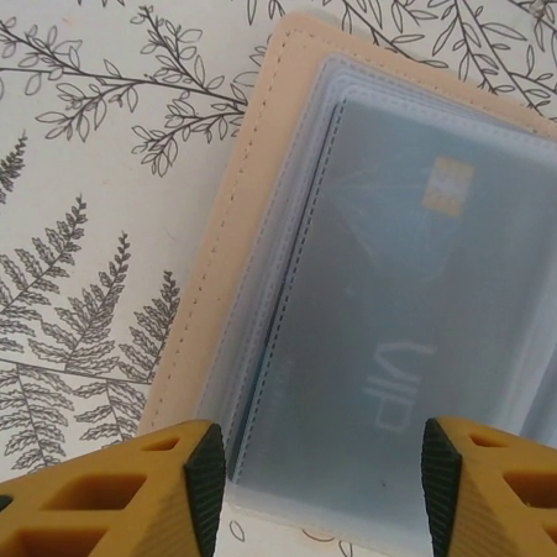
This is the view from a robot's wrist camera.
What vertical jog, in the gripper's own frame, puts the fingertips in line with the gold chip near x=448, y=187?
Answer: up by 4.2 centimeters
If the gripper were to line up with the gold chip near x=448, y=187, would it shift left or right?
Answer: right
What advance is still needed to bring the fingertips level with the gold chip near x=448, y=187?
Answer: 2.9 centimeters
